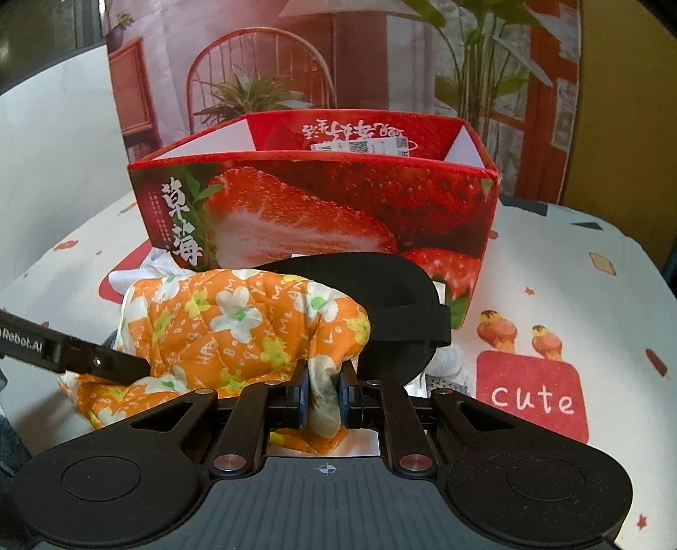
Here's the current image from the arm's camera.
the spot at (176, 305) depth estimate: 18 cm
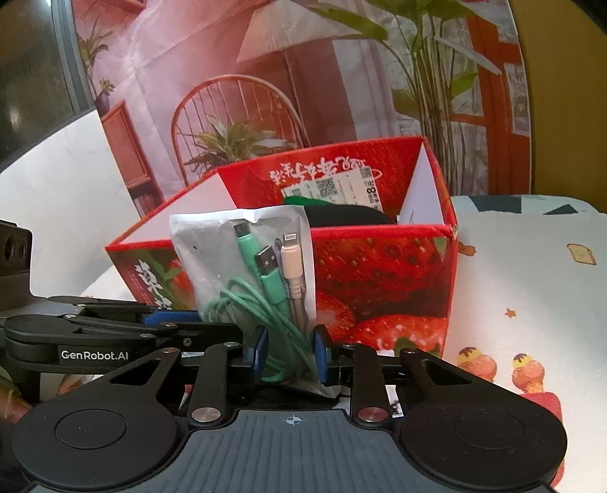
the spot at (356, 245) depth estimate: 14 cm
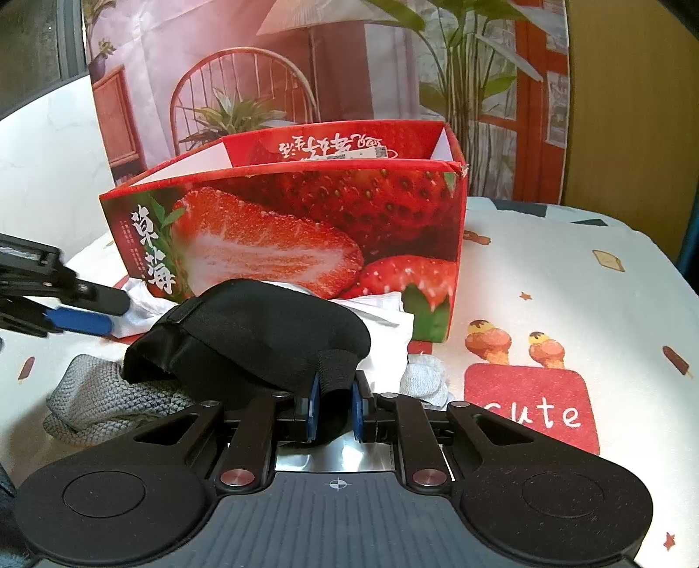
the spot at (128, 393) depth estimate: 15 cm
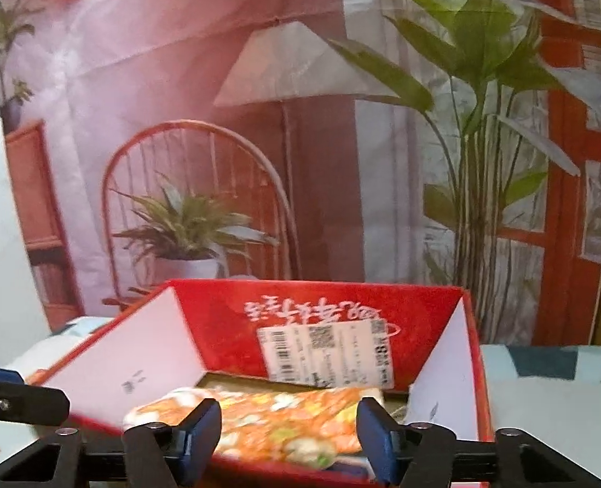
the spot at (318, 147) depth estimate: 61 cm
